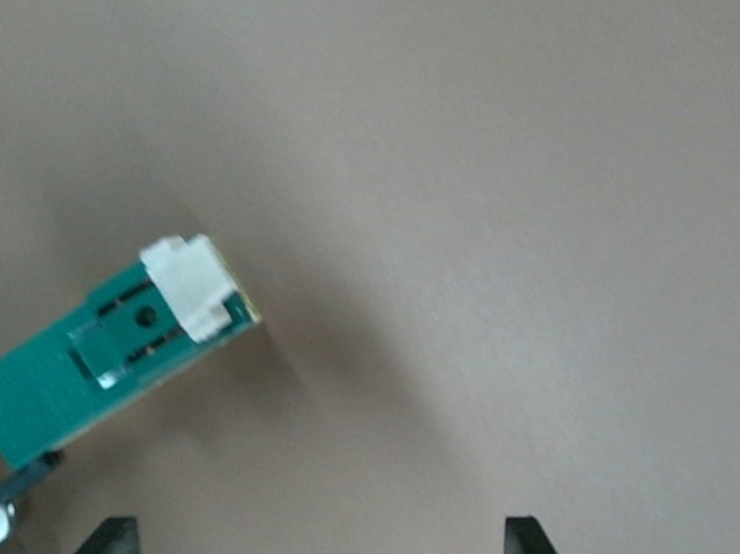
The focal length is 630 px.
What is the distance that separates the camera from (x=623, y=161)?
0.950 ft

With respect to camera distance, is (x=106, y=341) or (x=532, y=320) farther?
(x=532, y=320)

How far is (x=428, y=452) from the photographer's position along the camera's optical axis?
287 millimetres

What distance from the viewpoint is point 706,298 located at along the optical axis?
289 mm

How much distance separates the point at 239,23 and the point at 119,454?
0.206 m

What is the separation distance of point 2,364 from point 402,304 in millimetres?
173

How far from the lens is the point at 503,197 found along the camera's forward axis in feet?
0.948

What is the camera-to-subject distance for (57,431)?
25.7cm

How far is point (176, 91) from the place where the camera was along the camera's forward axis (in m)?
0.290

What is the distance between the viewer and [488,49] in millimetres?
290

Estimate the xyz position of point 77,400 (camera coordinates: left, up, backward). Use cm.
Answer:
(12.2, -5.1, -25.7)

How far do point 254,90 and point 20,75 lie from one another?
0.354 ft

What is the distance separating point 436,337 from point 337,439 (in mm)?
66

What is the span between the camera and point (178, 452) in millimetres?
286

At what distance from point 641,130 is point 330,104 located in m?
0.142

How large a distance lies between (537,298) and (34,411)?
0.733ft

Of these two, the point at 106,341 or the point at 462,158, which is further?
the point at 462,158

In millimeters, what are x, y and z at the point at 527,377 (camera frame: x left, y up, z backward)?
(-72, -46, -288)

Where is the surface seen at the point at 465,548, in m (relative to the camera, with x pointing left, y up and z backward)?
(-0.045, -0.126, -0.286)

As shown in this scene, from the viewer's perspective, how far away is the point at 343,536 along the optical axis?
0.286 meters
